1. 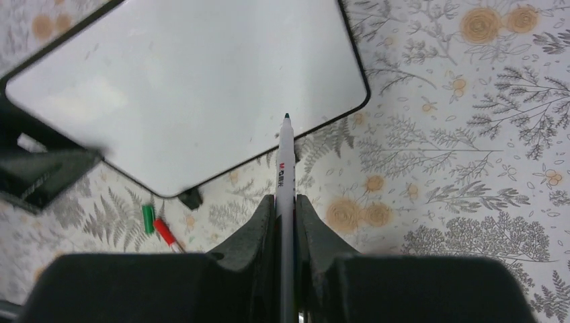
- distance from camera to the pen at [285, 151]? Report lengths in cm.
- Approximately 15.2 cm.
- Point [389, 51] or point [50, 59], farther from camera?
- Point [389, 51].
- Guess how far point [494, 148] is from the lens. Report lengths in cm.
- Approximately 32.3 cm.
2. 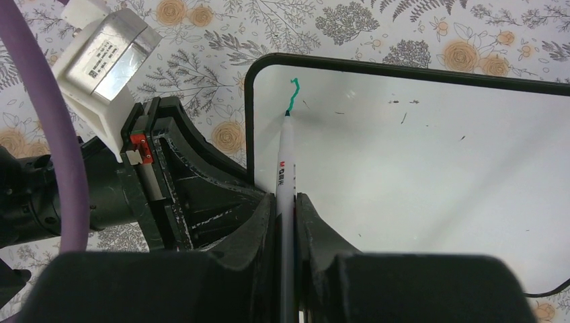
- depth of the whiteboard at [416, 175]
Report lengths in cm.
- Approximately 20.9 cm.
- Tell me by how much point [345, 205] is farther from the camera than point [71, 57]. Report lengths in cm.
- Approximately 10.1 cm.
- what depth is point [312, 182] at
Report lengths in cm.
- Approximately 22.5 cm.
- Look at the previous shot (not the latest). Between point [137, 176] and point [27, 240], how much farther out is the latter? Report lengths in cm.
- Approximately 13.2 cm.
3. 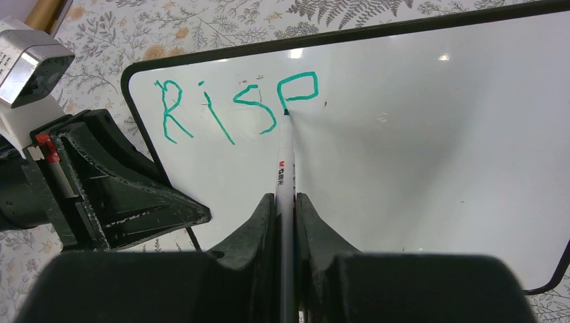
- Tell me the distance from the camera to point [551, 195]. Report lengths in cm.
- Approximately 18.0 cm.
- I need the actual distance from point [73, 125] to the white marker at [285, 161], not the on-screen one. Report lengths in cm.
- Approximately 15.4 cm.
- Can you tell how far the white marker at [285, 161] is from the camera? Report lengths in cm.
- Approximately 15.3 cm.
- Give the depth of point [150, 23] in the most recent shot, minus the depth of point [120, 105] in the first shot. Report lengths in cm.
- 18.1 cm.
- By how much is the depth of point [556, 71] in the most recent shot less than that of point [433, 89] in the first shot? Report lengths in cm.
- 18.4 cm.
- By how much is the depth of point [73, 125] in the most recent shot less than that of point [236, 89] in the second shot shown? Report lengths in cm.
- 15.3 cm.
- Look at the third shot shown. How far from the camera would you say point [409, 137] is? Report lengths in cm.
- Approximately 18.0 cm.
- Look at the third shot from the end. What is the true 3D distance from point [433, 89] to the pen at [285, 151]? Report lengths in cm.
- Approximately 25.9 cm.
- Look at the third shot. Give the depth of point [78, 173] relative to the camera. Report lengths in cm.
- Approximately 19.8 cm.
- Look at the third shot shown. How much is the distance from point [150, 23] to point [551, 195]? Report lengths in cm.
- Approximately 53.1 cm.
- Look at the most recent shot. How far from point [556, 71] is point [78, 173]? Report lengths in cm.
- Approximately 29.3 cm.
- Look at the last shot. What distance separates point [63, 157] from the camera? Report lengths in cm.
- Approximately 19.2 cm.
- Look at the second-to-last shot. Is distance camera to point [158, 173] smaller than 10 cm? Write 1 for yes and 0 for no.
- 0
